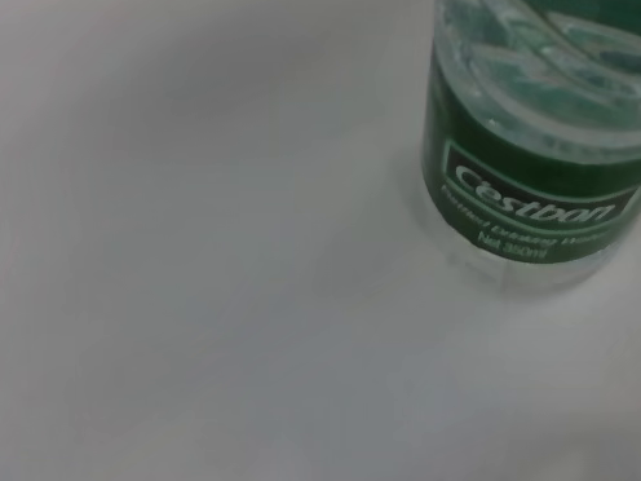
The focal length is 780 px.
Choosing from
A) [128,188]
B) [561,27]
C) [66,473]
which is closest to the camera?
[561,27]

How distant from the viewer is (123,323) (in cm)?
22.2

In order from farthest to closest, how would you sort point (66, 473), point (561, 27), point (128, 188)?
point (128, 188), point (66, 473), point (561, 27)

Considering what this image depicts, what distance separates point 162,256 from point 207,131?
4.3 cm

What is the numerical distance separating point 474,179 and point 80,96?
14.3 cm

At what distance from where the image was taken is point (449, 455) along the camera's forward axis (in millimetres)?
202

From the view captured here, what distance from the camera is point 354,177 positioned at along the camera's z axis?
0.235 meters

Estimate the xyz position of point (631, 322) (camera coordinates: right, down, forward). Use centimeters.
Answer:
(8.5, 2.3, 21.2)

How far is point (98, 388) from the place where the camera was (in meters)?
0.216

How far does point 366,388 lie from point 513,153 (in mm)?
88

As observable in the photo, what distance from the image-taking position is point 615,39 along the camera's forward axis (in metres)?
0.120

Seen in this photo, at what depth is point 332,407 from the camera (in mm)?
209

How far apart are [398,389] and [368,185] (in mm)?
62

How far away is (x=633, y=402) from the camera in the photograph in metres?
0.204

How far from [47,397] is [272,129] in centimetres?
10.0

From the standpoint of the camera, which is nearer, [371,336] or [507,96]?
[507,96]

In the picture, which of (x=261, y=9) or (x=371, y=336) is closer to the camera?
(x=371, y=336)

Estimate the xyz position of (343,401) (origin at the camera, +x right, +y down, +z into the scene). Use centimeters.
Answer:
(0.6, 4.3, 21.0)

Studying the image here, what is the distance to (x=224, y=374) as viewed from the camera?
0.215 metres

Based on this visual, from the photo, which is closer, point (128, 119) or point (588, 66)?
point (588, 66)

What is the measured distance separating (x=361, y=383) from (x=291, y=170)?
0.224ft

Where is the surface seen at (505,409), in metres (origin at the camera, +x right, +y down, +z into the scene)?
(0.049, 0.045, 0.206)

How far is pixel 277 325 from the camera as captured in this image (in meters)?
0.219
